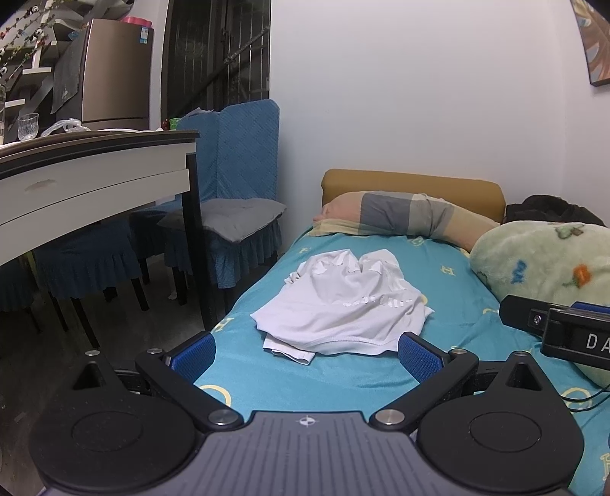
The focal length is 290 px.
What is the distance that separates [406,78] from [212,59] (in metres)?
1.18

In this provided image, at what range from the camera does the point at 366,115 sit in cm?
117.7

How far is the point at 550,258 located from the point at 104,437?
0.63 m

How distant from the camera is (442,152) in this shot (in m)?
1.11

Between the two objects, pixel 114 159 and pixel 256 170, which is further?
pixel 256 170

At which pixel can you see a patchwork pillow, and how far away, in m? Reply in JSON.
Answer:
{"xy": [400, 218], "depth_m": 0.876}

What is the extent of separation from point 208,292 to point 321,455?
3.473ft

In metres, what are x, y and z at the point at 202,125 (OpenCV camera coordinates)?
(-0.586, -0.749, 1.349)

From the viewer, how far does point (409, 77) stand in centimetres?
103.5

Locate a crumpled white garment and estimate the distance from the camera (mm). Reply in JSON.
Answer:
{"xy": [343, 305], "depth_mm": 458}

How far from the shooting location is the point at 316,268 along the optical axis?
0.54m

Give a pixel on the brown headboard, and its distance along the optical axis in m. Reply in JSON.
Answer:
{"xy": [412, 183], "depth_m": 1.118}

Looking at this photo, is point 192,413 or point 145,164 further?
point 145,164

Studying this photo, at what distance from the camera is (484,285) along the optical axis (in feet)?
1.94

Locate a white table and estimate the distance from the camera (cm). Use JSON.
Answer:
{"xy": [95, 183], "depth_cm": 50.4}

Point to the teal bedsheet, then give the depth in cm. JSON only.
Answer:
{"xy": [439, 267], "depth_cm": 68.6}

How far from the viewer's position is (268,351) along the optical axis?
42.2cm

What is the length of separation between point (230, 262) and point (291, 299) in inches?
24.38

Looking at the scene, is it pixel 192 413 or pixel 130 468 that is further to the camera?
pixel 192 413

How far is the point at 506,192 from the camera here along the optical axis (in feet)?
3.46

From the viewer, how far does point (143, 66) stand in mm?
1356

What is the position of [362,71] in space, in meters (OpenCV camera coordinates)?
(0.246, -0.893, 1.097)
